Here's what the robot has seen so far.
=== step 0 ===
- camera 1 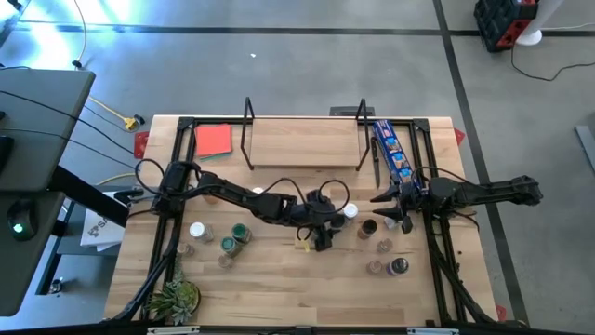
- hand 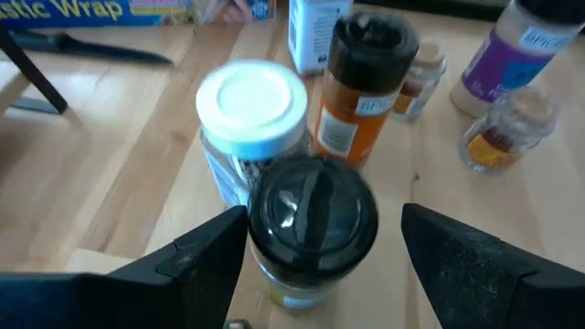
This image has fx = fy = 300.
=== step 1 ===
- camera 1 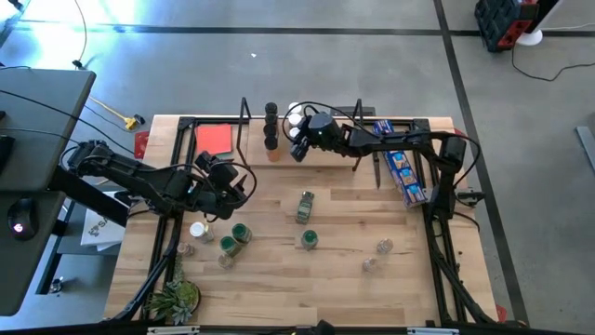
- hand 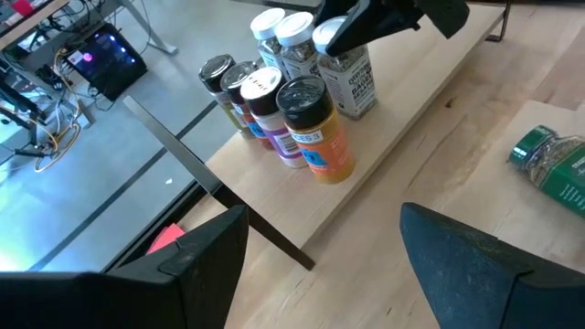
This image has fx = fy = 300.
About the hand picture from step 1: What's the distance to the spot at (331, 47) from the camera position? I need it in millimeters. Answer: 265 mm.
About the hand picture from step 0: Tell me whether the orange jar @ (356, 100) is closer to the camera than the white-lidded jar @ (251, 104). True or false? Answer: False.
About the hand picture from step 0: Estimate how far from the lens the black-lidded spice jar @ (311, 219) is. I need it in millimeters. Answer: 92 mm.
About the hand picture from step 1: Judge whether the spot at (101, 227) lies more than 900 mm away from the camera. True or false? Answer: True.
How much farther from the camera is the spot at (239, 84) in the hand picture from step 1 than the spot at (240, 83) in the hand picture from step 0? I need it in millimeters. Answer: 170 mm.
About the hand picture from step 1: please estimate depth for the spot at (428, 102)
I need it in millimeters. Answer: 337 mm.
